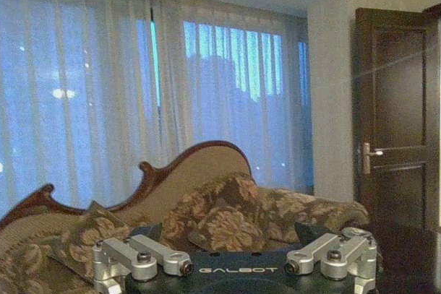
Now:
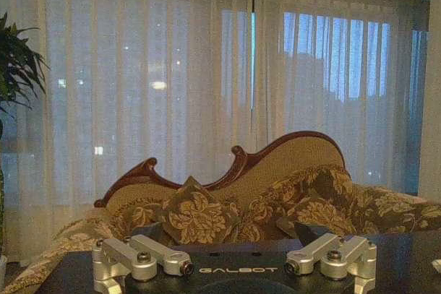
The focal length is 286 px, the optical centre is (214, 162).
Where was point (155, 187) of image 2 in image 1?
[53, 217]
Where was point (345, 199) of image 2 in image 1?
[252, 203]
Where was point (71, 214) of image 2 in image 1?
out of view
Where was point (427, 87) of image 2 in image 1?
[312, 94]
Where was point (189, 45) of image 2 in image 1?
[85, 55]
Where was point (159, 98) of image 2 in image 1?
[54, 112]
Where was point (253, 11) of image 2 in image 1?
[152, 20]
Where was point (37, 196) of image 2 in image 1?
out of view
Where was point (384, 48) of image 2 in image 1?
[277, 58]
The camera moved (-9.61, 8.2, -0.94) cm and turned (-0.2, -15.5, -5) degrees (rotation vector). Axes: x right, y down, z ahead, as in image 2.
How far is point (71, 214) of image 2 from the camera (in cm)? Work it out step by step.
Match in image 1: out of view, so can't triangulate
Depth by eye ≈ 232.2 cm
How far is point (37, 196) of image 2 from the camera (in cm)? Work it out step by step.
Match in image 1: out of view, so can't triangulate
Depth by eye ≈ 225.5 cm
